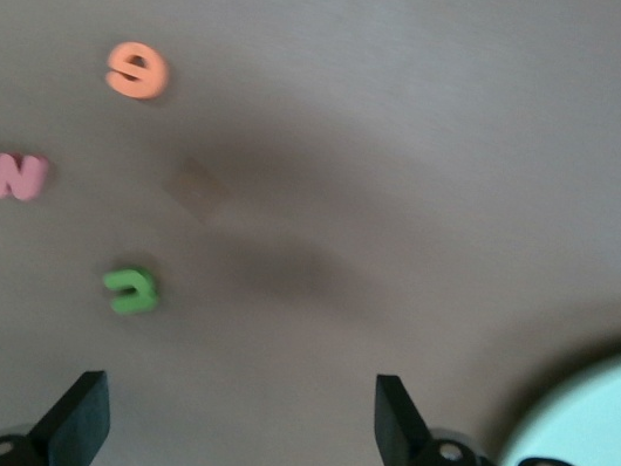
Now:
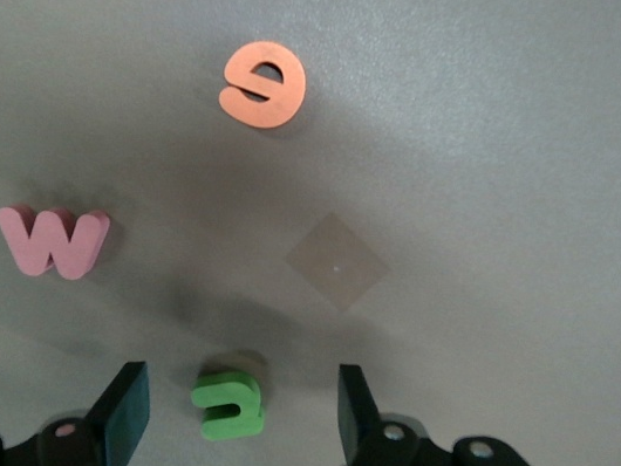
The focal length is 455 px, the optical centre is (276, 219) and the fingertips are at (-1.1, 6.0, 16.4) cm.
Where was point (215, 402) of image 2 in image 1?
[120, 285]
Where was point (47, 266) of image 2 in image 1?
[6, 191]
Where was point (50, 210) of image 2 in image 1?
[7, 153]
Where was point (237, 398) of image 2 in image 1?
[135, 283]
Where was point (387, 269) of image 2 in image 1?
[229, 193]
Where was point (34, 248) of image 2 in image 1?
out of view
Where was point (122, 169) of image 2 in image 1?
[53, 126]
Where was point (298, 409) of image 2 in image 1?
[181, 287]
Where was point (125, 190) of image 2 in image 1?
[56, 140]
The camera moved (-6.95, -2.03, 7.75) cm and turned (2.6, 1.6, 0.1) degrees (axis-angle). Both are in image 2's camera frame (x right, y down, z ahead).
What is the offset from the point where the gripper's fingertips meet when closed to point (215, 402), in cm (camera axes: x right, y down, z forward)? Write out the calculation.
In image 1: (120, 285)
Lens distortion: small
With the camera's turn undone = (120, 285) rotated by (-2.6, -1.6, -0.1) degrees = (105, 307)
Shift in x = 105 - 215 = -110 px
Pixels from centre = 105 - 276 = -171 px
Depth = (focal length * move right - pixels from centre * move ahead) / shift = (455 * (-6.95) - (-171) * 7.75) / (-110) = (-3162.25 - (-1325.25)) / (-110) = -1837 / (-110) = 16.7 cm
Right of the camera = (x - centre x) * depth / focal length = (215 - 276) * 16.7 / 455 = -2.2 cm
Down from the camera = (y - centre y) * depth / focal length = (402 - 219) * 16.7 / 455 = 6.7 cm
Offset = (right, down, depth) - fingertips = (-2.2, 6.7, 16.7) - (-1.1, 6.0, 16.4) = (-1.1, 0.7, 0.3) cm
Between the fingers? yes
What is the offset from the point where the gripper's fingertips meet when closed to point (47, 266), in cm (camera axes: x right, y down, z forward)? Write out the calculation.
In image 1: (6, 191)
Lens distortion: small
With the camera's turn undone = (6, 191) rotated by (-2.6, -1.6, -0.1) degrees = (-11, 212)
Shift in x = -11 - 47 = -58 px
Pixels from centre = -11 - 276 = -287 px
Depth = (focal length * move right - pixels from centre * move ahead) / shift = (455 * (-6.95) - (-287) * 7.75) / (-58) = (-3162.25 - (-2224.25)) / (-58) = -938 / (-58) = 16.2 cm
Right of the camera = (x - centre x) * depth / focal length = (47 - 276) * 16.2 / 455 = -8.2 cm
Down from the camera = (y - centre y) * depth / focal length = (266 - 219) * 16.2 / 455 = 1.7 cm
Offset = (right, down, depth) - fingertips = (-8.2, 1.7, 16.2) - (-1.1, 6.0, 16.4) = (-7.1, -4.3, -0.2) cm
Between the fingers? no
